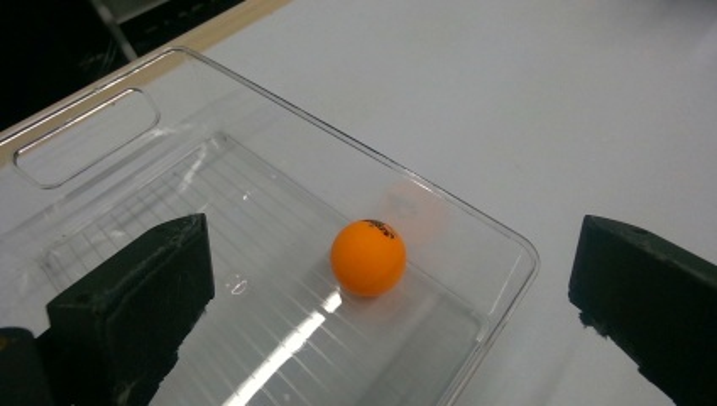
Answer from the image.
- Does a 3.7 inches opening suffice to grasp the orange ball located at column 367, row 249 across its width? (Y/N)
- Y
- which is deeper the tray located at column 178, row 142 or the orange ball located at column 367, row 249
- the tray
